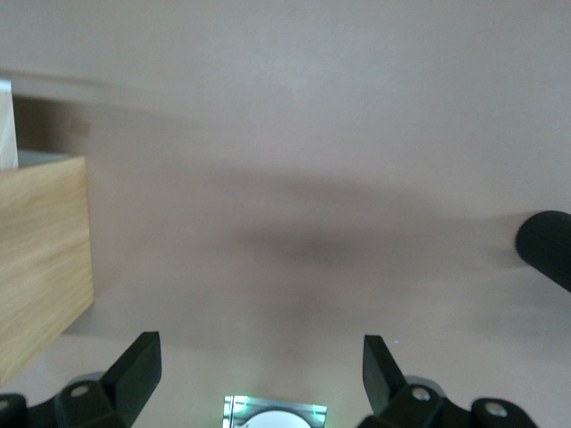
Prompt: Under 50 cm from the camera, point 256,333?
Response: no

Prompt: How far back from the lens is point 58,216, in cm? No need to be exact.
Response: 48 cm

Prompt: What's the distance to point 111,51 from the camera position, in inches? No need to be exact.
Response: 19 in

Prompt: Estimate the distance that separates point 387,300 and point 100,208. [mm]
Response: 492 mm

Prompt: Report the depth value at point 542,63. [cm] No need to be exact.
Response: 46 cm

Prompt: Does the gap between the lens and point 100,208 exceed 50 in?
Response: no

